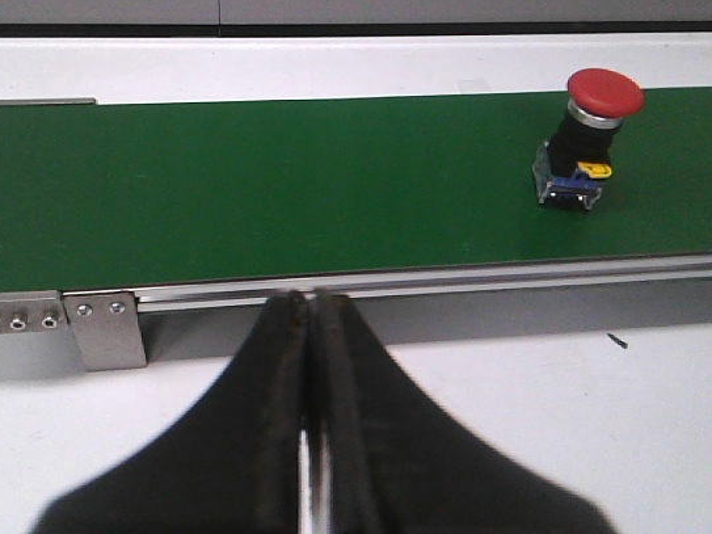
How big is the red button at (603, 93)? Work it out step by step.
Actual size ≈ 3.7 cm
Opposite edges: (571, 93), (643, 93)
Size in pixels = 643 - 571 = 72 px
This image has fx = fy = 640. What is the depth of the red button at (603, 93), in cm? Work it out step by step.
Depth = focal length * actual size / size in pixels = 640 * 3.7 / 72 = 32.9 cm
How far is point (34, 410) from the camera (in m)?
0.341
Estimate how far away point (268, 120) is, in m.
0.416
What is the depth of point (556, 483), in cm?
31.1
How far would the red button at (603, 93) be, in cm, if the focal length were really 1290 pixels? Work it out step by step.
Depth = focal length * actual size / size in pixels = 1290 * 3.7 / 72 = 66.3 cm
